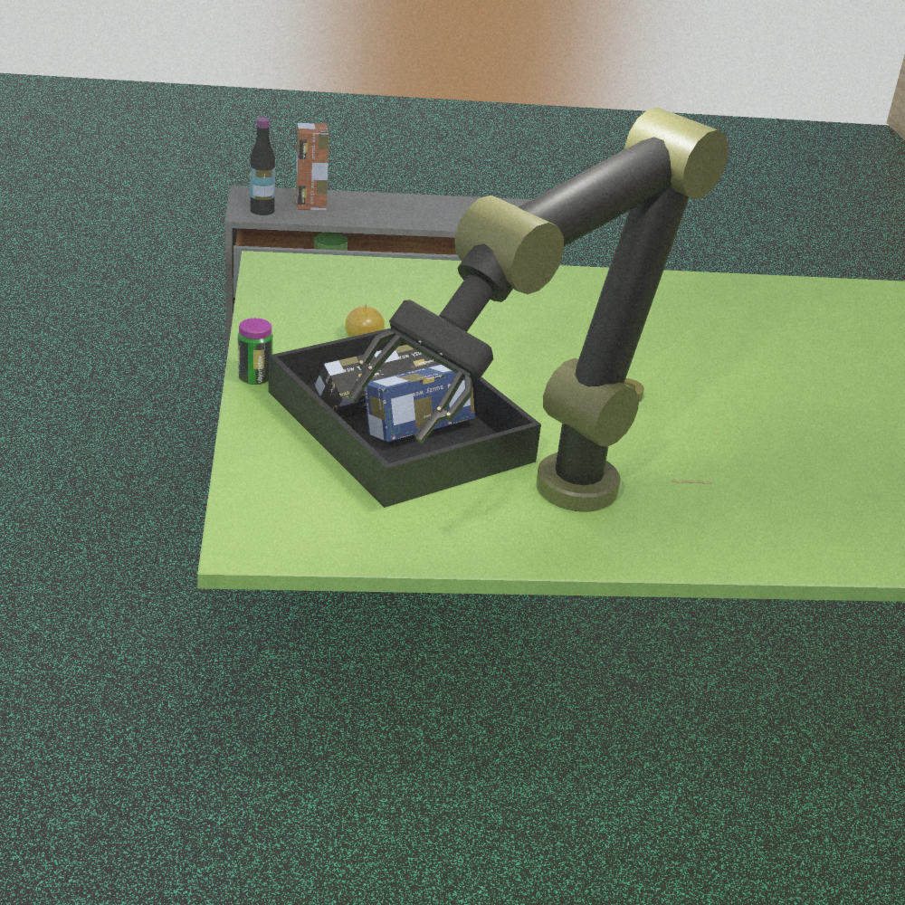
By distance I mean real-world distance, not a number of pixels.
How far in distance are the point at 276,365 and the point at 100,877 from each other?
1.030 metres

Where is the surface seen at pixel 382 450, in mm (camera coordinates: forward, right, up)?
(2238, -118, 4)

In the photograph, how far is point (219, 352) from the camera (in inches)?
166.80

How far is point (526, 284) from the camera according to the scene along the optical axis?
181.7 centimetres

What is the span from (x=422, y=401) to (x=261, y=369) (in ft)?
1.048

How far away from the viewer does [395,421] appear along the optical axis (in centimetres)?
222.8

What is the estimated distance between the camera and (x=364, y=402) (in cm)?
229.8

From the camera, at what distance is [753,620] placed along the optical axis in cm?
331.6

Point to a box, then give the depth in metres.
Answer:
(411, 402), 2.236 metres

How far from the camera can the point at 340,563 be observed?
6.472ft

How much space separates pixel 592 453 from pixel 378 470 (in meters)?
0.339

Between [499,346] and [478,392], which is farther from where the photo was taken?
[499,346]

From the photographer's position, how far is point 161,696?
2916 millimetres

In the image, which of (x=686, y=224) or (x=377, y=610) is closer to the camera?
(x=377, y=610)

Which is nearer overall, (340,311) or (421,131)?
(340,311)

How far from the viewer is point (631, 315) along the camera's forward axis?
79.20 inches

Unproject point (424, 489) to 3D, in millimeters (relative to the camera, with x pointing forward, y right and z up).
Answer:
(2133, -44, -59)

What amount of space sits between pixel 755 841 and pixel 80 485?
1.950m
